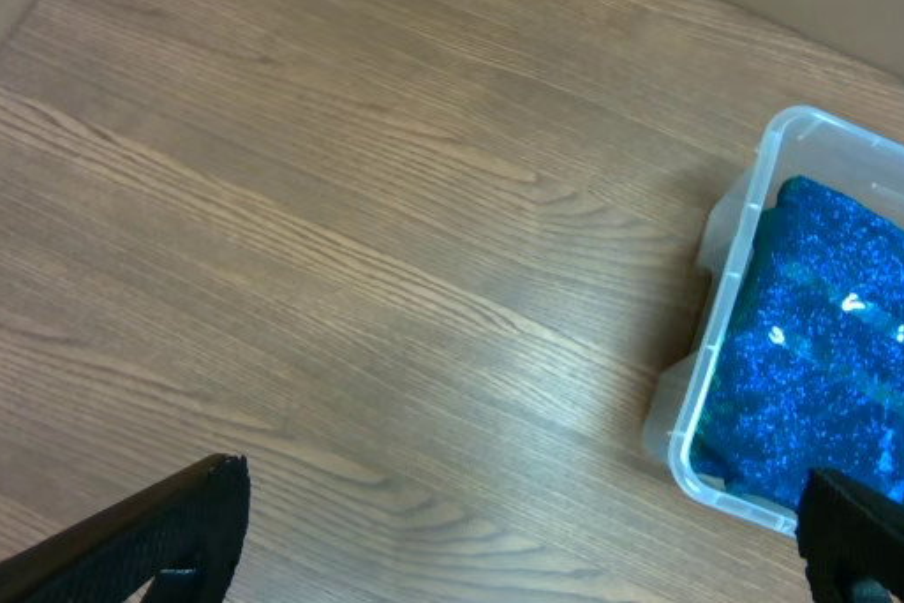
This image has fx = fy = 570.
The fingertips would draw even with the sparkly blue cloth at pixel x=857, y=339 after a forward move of 24.7 centimetres.
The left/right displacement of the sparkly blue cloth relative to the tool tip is 21.9 centimetres to the right.
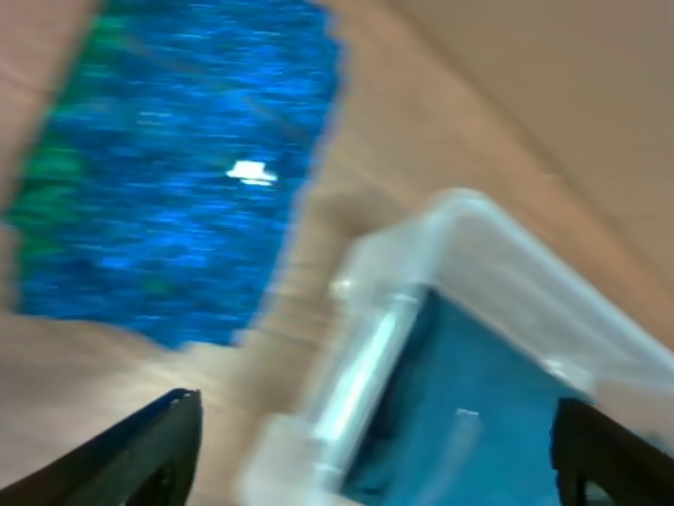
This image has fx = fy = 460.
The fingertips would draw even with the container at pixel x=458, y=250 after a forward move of 26.3 centimetres.
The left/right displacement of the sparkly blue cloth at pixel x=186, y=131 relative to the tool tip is 12.6 centimetres to the left.
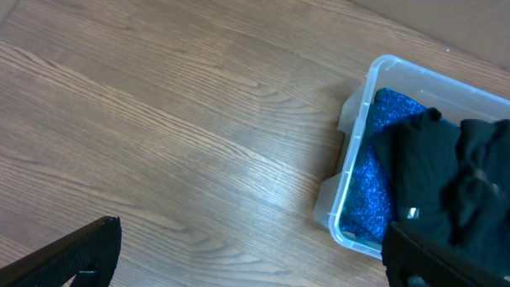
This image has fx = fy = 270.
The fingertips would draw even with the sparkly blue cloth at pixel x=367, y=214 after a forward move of 20.6 centimetres.
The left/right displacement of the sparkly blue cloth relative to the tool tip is 15.5 centimetres to the right.
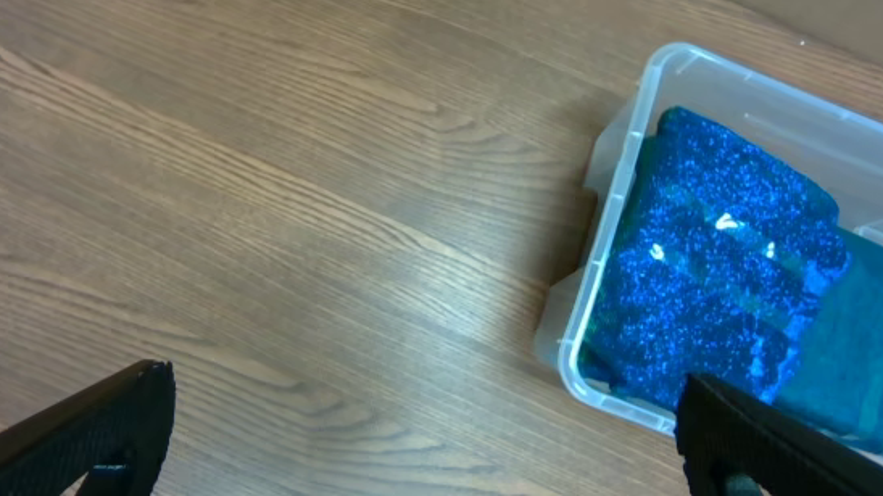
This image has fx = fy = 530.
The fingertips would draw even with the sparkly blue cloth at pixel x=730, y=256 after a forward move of 24.7 centimetres.
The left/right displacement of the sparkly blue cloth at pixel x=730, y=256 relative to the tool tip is 21.9 centimetres to the right.
